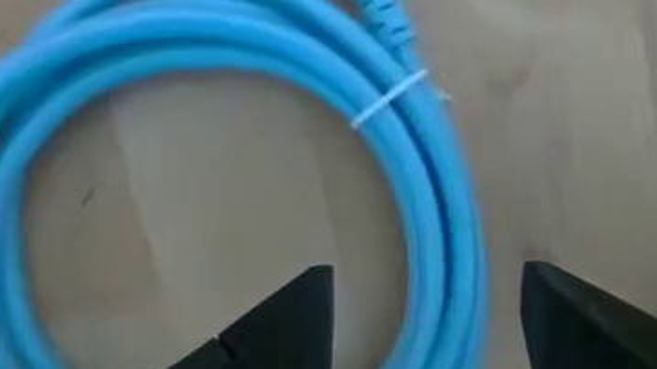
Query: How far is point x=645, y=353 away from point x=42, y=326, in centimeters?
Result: Approx. 13.9 centimeters
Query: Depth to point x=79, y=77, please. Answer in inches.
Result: Approx. 5.3 inches
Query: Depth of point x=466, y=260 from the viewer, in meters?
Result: Approx. 0.138 meters
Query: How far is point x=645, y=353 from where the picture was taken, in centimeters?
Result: Approx. 6.7 centimeters
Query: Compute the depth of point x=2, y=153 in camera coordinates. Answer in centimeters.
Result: Approx. 13.4 centimeters
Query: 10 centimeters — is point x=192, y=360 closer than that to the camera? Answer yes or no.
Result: Yes
